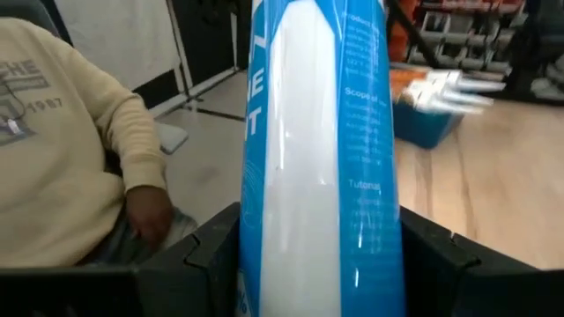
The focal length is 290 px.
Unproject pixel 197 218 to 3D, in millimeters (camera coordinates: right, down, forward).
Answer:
(-438, 305, 1435)

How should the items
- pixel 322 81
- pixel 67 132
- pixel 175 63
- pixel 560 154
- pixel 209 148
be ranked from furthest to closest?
pixel 175 63 > pixel 209 148 > pixel 67 132 > pixel 560 154 > pixel 322 81

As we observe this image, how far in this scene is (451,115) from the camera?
442mm

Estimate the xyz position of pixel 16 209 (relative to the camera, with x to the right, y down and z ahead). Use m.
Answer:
(-0.439, 0.082, 0.457)

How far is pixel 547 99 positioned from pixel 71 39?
2160 mm

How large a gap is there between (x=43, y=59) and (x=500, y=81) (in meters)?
0.95

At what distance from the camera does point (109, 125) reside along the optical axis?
0.64 m

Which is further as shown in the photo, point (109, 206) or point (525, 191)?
point (109, 206)

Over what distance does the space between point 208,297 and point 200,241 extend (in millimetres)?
13

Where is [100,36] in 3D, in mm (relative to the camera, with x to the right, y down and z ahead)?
(-1173, -785, 1789)

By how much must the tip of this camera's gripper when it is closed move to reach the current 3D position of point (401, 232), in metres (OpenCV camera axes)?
(0.022, 0.002, -0.032)

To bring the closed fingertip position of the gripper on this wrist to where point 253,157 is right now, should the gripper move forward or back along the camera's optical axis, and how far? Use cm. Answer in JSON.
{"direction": "back", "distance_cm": 3.2}

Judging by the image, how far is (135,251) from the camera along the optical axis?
0.62 meters

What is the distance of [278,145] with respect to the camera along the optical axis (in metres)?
0.07

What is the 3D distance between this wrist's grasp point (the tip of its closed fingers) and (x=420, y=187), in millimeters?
335

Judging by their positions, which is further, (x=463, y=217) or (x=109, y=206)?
(x=109, y=206)

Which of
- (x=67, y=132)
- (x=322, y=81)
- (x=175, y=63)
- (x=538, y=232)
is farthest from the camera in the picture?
(x=175, y=63)

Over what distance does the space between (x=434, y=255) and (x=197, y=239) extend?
5.6 centimetres

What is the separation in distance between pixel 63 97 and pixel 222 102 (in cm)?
202.2

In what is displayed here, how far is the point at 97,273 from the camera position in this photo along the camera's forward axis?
0.03m

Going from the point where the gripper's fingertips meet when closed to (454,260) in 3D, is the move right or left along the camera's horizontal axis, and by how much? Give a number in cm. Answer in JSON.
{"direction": "right", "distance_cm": 2.6}

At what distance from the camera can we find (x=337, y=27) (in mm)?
77

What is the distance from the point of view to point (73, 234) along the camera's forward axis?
51.5 centimetres

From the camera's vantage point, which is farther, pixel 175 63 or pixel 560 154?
pixel 175 63

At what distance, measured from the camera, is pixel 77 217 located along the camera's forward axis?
1.726 feet

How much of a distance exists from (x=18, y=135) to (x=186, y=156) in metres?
1.42

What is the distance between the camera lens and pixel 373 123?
0.247ft
